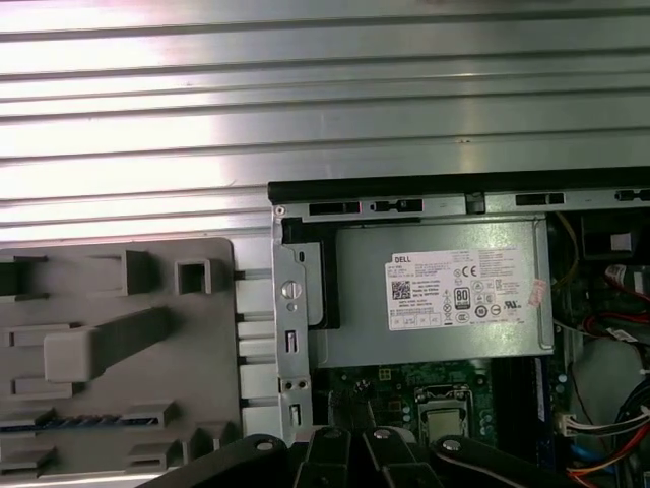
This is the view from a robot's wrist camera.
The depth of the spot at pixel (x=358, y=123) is 38.6cm.
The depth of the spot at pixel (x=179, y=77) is 38.4cm.
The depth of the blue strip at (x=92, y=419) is 35.6cm.
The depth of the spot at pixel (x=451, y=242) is 22.4cm.
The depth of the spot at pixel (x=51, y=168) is 37.9cm.
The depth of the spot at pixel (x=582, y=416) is 37.5cm.
